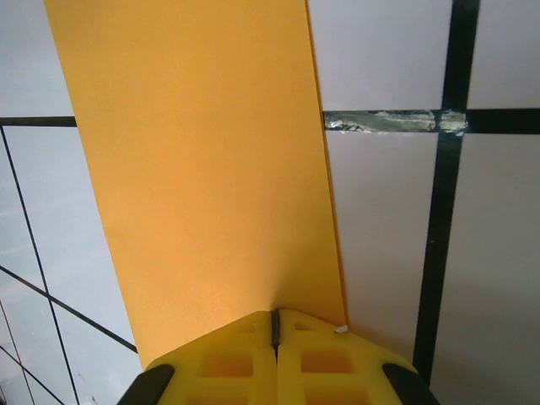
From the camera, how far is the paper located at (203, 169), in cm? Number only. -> 9.3
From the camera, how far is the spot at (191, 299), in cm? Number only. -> 11.4
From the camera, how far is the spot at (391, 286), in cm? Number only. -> 7.2
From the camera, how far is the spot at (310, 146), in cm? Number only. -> 7.3
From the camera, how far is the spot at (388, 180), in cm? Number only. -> 6.6
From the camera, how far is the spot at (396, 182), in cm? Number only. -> 6.5
